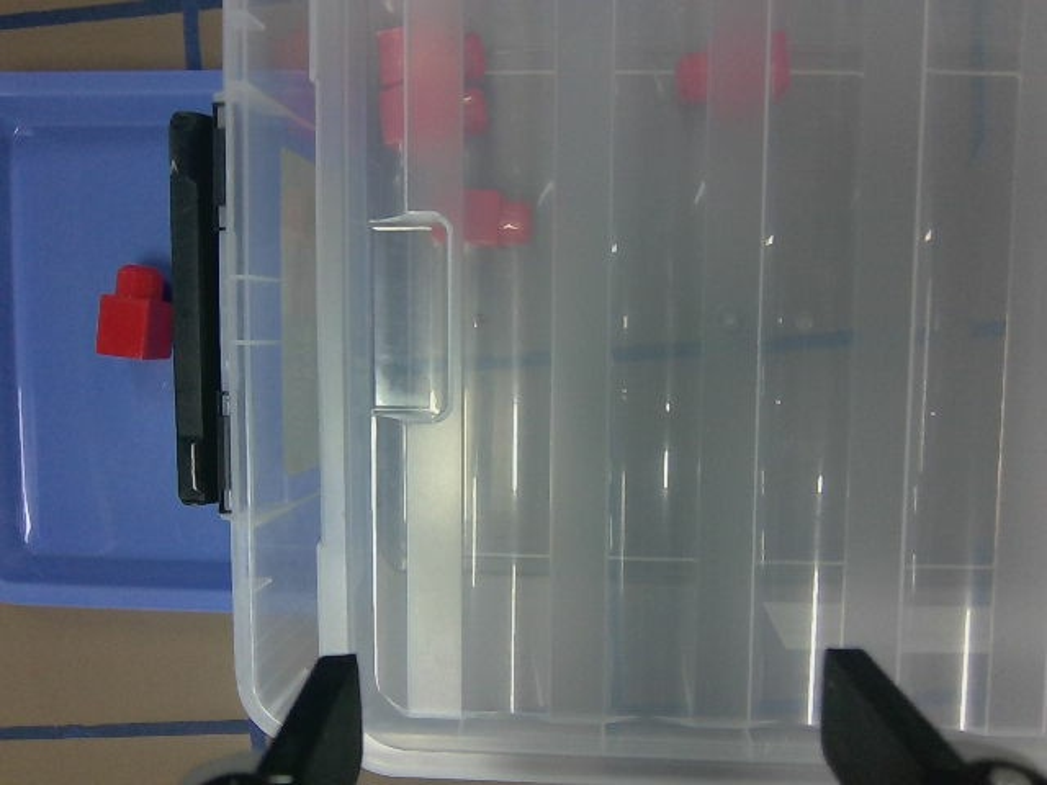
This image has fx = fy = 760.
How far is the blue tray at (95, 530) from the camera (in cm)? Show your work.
Real size: about 32.6 cm
Opposite edges: (115, 74), (115, 607)
Size in pixels = 607 - 74 = 533 px
Depth = focal length * real size / size in pixels = 760 * 32.6 / 533 = 46.5 cm
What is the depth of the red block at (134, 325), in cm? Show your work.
Real size: about 5.6 cm
Opposite edges: (134, 265), (134, 358)
Size in pixels = 358 - 265 = 93 px
Depth = focal length * real size / size in pixels = 760 * 5.6 / 93 = 45.8 cm
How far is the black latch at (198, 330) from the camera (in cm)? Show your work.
Real size: about 16.8 cm
Opposite edges: (195, 113), (201, 504)
Size in pixels = sqrt((201 - 195)^2 + (504 - 113)^2) = 391 px
Depth = focal length * real size / size in pixels = 760 * 16.8 / 391 = 32.7 cm
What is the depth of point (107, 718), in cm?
50.4
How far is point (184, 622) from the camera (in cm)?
49.6
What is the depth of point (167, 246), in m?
0.48
